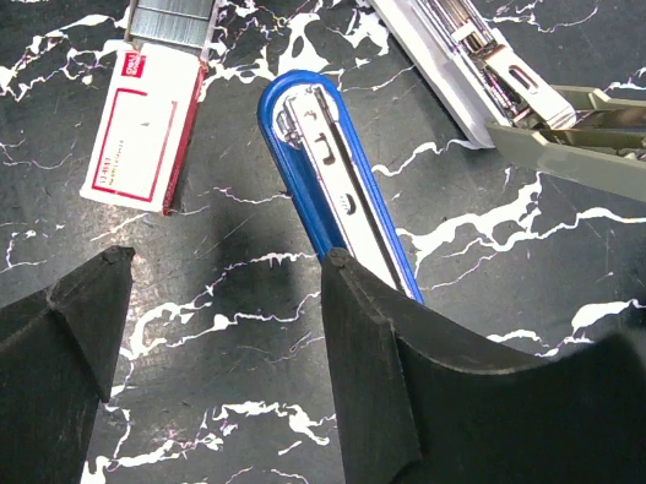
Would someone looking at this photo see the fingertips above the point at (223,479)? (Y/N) Y.
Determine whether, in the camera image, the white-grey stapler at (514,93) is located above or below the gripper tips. Above.
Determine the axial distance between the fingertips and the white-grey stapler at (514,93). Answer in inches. Roughly 2.9 in.
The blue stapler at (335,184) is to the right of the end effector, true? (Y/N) Y.
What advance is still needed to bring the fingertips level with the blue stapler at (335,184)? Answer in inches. Roughly 2.1 in.
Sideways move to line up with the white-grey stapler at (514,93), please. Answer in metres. 0.109 m to the right.
